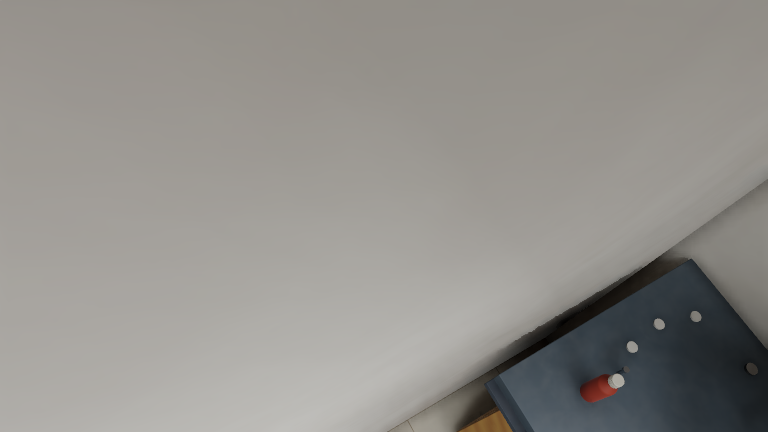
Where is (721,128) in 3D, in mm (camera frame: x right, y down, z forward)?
(265, -69, 446)

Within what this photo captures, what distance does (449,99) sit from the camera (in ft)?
0.569

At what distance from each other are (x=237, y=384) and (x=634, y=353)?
1.208 meters

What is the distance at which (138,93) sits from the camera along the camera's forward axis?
0.353ft

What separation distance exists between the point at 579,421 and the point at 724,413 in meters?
0.350

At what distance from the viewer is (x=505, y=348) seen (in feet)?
4.815

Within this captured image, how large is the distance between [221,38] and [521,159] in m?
0.177

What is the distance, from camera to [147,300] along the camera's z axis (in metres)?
0.182

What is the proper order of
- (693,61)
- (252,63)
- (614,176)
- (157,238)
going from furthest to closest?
(614,176) → (693,61) → (157,238) → (252,63)

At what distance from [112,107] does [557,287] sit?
0.797 meters

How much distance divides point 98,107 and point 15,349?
0.099m

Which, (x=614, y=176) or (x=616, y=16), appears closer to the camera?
(x=616, y=16)

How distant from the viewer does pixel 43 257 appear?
135 millimetres

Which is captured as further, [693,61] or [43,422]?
[693,61]

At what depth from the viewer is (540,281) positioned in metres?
0.668

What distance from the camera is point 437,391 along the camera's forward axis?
1.513m

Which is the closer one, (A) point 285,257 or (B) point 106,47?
(B) point 106,47

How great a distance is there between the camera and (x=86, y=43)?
93mm

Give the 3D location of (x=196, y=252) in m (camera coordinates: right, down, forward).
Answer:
(-0.057, 0.011, 0.172)

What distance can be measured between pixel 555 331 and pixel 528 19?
217.3cm

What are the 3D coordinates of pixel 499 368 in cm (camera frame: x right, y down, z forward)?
(44.4, 58.6, 218.2)

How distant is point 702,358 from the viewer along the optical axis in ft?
4.381

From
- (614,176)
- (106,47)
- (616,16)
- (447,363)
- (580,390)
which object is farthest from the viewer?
(580,390)
